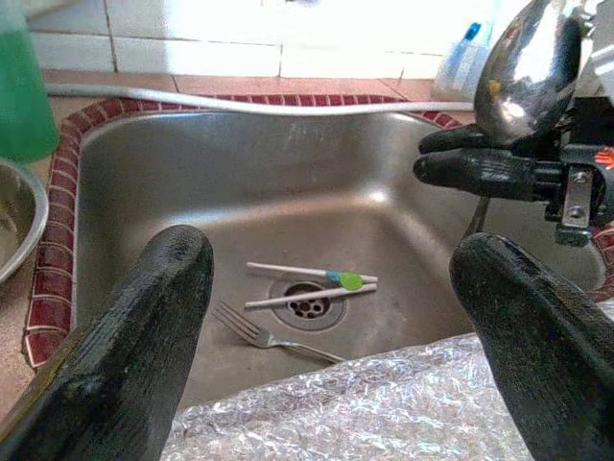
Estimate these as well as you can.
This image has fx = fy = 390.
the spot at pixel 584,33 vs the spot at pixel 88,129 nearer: the spot at pixel 584,33
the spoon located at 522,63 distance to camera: 7.2 inches
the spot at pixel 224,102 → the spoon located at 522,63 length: 11.6 inches
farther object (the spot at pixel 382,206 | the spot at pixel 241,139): the spot at pixel 382,206
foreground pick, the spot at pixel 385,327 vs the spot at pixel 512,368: the spot at pixel 512,368
